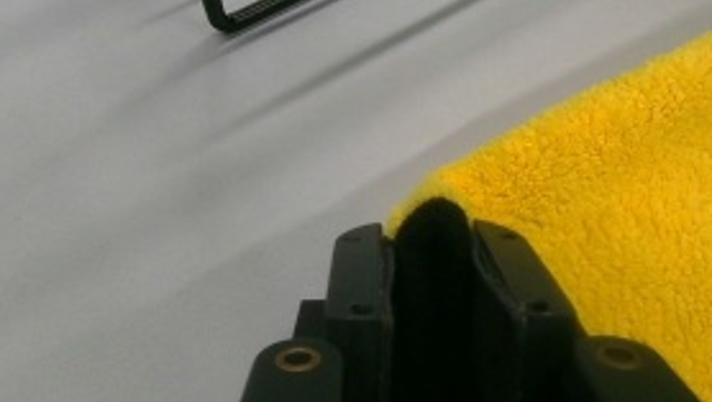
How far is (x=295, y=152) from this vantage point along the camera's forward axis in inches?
5.03

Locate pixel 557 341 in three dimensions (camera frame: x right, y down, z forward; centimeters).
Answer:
(2.5, 1.7, 6.7)

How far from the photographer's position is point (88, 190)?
0.120m

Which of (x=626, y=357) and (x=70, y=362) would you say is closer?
(x=626, y=357)

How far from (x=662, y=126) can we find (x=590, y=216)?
2.2cm

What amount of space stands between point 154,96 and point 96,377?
0.065m

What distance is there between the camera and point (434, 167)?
0.422 ft

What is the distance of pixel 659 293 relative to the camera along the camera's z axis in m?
0.094

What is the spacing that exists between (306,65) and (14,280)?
80 mm

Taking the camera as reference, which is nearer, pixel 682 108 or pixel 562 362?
pixel 562 362

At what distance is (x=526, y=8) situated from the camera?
154mm

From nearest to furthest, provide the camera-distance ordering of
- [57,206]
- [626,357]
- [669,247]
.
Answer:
[626,357], [669,247], [57,206]

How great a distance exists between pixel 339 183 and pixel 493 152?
3.8 cm

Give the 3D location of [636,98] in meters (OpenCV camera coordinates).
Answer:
(0.052, -0.019, 0.103)

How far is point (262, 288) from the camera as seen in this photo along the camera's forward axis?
4.43 inches

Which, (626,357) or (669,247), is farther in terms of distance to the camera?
(669,247)

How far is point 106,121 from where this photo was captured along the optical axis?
128 mm

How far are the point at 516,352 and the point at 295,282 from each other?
5.6cm

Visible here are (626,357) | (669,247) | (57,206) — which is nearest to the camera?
(626,357)

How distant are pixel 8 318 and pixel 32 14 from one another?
0.078 m

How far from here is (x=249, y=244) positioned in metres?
0.117

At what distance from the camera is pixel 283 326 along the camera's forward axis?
0.109 metres

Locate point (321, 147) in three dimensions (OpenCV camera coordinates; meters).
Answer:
(-0.008, -0.012, 0.129)
